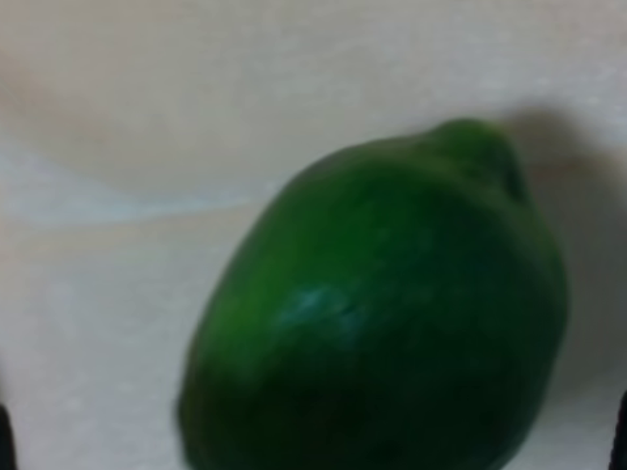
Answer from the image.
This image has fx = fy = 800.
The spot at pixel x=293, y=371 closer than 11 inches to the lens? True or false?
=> true
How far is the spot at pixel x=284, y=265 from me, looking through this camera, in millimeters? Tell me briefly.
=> The camera sees the spot at pixel x=284, y=265 at a depth of 125 millimeters.
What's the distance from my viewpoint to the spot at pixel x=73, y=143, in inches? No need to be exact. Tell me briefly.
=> The spot at pixel x=73, y=143 is at a depth of 7 inches.
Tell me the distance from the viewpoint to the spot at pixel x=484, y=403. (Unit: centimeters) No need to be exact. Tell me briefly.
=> In this image, the depth of the spot at pixel x=484, y=403 is roughly 13 centimeters.
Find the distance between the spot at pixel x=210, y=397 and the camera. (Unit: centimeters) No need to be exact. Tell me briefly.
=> In this image, the depth of the spot at pixel x=210, y=397 is roughly 13 centimeters.
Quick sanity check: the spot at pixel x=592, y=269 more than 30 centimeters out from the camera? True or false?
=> false
